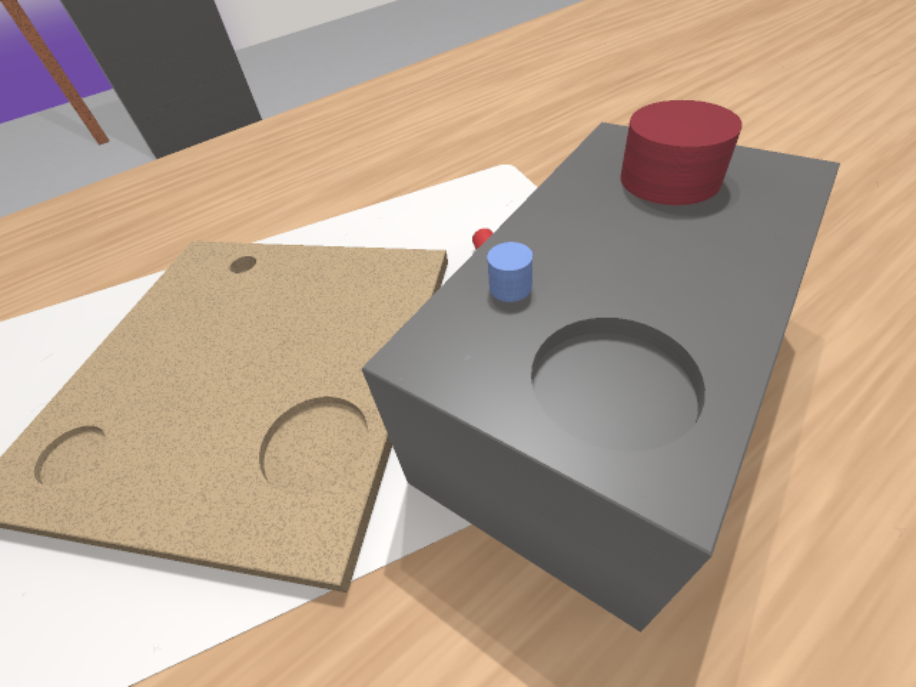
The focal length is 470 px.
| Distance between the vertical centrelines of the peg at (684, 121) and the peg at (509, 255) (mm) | 91mm |
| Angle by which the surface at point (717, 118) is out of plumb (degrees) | 90° |
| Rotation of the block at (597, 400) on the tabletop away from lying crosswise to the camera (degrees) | 56° |
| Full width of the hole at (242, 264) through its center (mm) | 17mm |
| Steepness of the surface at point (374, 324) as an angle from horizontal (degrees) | 0° |
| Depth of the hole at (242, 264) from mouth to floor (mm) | 9mm |
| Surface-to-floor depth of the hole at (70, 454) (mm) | 4mm |
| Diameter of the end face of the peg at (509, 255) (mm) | 14mm |
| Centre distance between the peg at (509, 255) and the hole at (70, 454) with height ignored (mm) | 204mm |
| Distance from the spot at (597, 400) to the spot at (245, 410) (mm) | 166mm |
